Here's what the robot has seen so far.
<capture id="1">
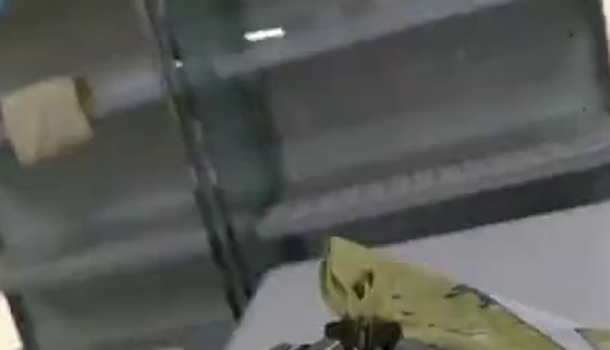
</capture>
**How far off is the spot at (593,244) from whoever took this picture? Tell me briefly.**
0.48 m.

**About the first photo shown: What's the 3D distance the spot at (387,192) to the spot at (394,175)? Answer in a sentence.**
It's about 0.13 m.

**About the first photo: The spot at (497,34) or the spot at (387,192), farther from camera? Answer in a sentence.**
The spot at (497,34) is deeper.

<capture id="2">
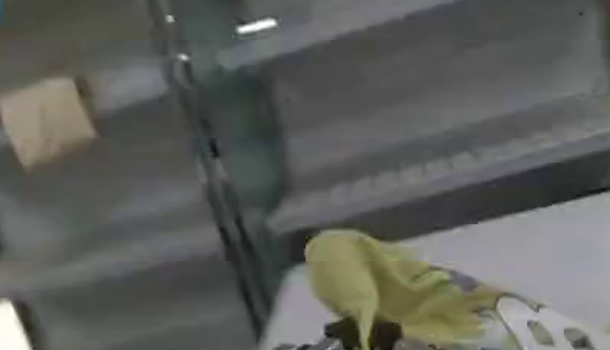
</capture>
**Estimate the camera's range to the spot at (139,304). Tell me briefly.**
About 1.60 m.

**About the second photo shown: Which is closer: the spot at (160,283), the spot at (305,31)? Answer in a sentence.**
The spot at (305,31) is closest.

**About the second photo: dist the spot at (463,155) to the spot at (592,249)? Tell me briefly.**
approx 0.71 m

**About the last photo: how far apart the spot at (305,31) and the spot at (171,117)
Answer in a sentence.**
The distance is about 0.60 m.

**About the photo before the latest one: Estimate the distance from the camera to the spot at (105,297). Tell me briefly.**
Estimated at 1.63 m.

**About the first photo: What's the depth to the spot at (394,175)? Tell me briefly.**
1.24 m.

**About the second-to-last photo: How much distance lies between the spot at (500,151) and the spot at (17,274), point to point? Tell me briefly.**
Just about 1.22 m.

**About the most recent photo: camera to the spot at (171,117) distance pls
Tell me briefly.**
Looks like 1.47 m.

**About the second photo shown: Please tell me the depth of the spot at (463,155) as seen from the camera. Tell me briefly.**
Estimated at 1.14 m.

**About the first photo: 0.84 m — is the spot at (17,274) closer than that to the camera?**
no

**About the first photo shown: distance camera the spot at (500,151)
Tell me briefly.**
Approximately 1.20 m.

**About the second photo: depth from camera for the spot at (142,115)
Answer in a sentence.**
Its depth is about 1.49 m.

